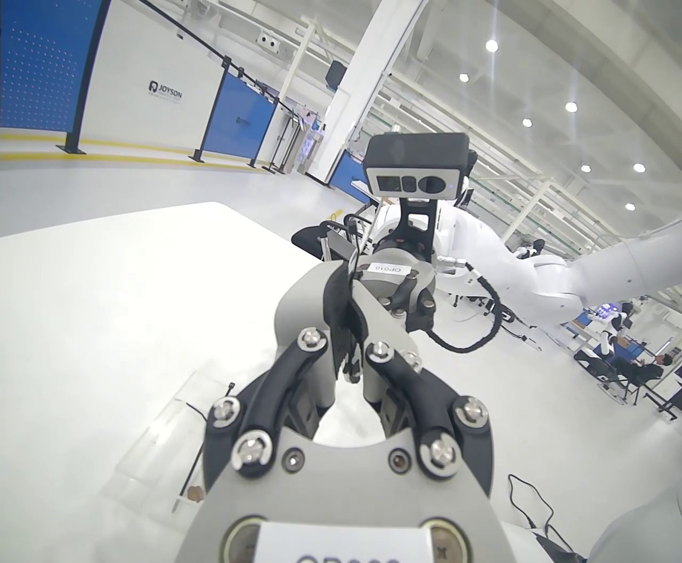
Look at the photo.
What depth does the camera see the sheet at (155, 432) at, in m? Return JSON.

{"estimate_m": 0.203}

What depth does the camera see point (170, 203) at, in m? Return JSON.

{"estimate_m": 1.822}

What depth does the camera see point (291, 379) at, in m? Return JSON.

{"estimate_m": 0.080}

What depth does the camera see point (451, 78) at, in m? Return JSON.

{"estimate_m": 4.552}

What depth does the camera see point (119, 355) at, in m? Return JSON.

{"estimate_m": 0.237}

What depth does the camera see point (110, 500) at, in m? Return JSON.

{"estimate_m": 0.154}

